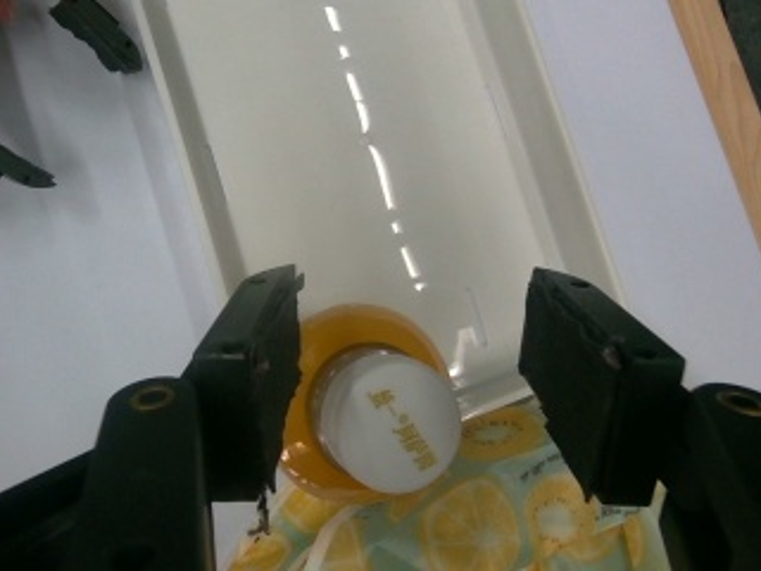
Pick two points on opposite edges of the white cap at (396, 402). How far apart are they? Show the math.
Actual size: about 3.4 cm
Opposite edges: (358, 479), (418, 360)
Size in pixels = sqrt((418 - 358)^2 + (479 - 360)^2) = 133 px
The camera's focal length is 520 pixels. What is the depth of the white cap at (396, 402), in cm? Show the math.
Distance = focal length * actual size / size in pixels = 520 * 3.4 / 133 = 13.3 cm
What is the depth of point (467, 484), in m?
0.22
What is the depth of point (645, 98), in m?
0.34
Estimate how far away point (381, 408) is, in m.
0.13
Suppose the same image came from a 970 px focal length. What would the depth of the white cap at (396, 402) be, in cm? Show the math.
Distance = focal length * actual size / size in pixels = 970 * 3.4 / 133 = 24.8 cm
